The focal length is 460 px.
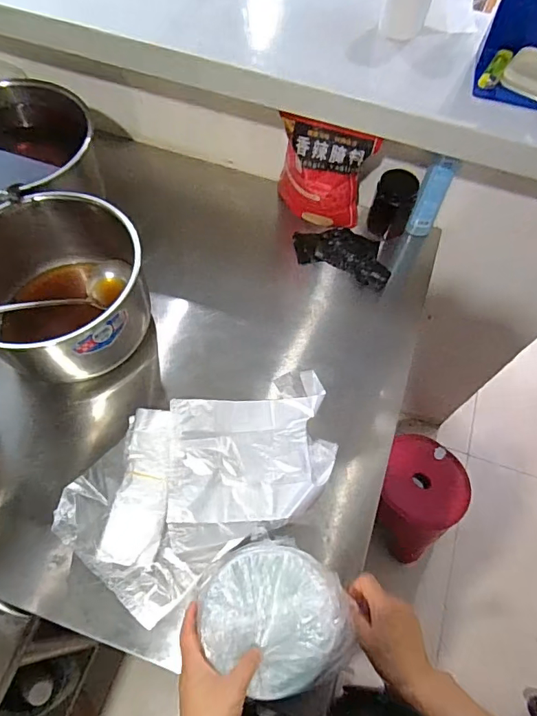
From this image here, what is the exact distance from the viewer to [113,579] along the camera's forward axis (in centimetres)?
53.0

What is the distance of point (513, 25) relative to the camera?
0.650 meters

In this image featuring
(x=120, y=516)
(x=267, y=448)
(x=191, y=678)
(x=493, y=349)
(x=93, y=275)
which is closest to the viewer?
(x=191, y=678)

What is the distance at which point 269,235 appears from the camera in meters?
0.967

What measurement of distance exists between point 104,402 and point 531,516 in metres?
1.512

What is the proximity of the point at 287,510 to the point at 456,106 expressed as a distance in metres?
0.610

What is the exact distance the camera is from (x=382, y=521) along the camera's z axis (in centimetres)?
127.5

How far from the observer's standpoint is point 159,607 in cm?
52.5

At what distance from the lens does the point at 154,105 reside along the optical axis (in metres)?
0.918

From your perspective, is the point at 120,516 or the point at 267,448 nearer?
the point at 120,516

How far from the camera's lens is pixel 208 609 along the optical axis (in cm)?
47.8

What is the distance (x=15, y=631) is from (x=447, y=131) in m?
0.874

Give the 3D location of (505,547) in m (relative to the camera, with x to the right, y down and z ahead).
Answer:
(0.845, 0.682, 1.593)

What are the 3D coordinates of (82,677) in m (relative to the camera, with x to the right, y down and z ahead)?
(-0.446, 0.764, 1.048)

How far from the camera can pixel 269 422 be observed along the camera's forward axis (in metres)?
0.668

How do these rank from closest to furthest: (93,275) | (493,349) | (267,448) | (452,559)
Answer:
1. (267,448)
2. (93,275)
3. (493,349)
4. (452,559)

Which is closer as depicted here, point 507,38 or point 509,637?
point 507,38

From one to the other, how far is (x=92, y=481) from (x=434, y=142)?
67.5 centimetres

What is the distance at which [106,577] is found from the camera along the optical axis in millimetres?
530

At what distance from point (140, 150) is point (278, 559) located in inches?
31.79

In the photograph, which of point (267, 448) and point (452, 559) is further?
point (452, 559)

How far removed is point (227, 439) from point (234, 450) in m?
0.019

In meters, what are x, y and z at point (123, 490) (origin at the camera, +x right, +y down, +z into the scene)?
(-0.193, 0.178, 0.596)
